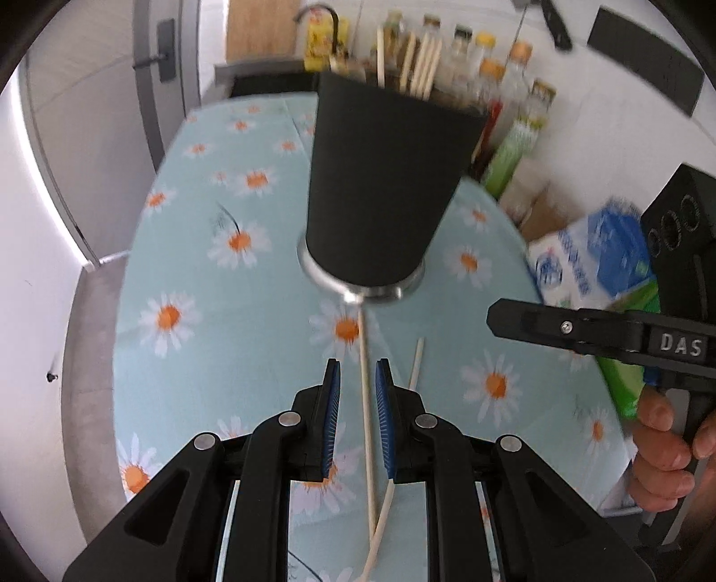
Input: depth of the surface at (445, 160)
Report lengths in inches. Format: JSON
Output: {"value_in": 5.2}
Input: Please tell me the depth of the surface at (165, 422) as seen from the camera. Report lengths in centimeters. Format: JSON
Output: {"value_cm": 14.4}
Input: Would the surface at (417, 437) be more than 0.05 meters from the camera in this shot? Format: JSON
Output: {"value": true}
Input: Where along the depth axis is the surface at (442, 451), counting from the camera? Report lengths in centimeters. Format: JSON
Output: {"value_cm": 6.4}
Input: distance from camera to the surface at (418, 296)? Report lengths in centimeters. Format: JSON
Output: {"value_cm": 24.1}
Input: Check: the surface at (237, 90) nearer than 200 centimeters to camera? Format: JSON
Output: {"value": true}
